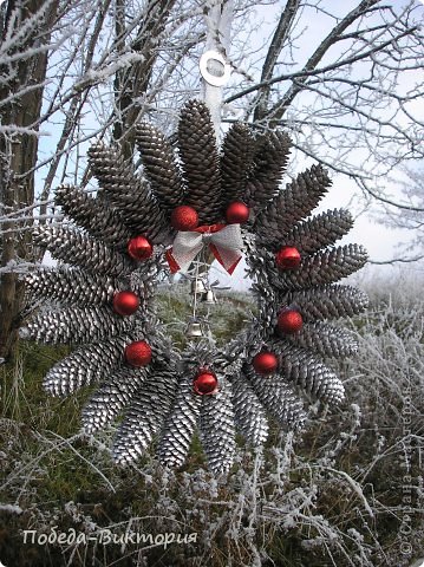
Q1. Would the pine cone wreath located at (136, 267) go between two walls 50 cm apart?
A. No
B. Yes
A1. B

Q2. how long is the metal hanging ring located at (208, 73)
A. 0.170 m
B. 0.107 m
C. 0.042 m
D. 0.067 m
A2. C

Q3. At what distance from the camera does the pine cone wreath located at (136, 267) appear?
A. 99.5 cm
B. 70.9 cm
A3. A

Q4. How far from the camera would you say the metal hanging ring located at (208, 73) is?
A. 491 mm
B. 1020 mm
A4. B

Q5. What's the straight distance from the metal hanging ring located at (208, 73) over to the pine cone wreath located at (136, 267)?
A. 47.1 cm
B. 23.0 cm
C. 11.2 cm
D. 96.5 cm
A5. B

